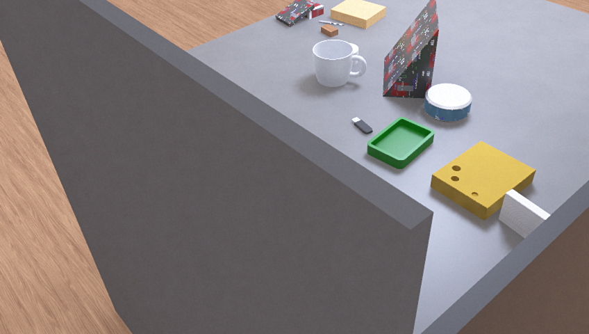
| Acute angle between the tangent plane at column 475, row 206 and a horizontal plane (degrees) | 89 degrees |
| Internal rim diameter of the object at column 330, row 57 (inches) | 3.1 in |
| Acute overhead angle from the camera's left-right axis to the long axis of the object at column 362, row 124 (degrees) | 60 degrees |
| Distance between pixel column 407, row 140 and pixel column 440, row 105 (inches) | 3.8 in |
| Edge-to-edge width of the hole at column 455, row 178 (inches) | 0.5 in |
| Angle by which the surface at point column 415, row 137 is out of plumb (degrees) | 90 degrees |
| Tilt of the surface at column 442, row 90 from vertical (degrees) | 90 degrees |
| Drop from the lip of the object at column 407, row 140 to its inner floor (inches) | 0.5 in |
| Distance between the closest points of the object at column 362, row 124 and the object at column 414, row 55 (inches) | 3.7 in |
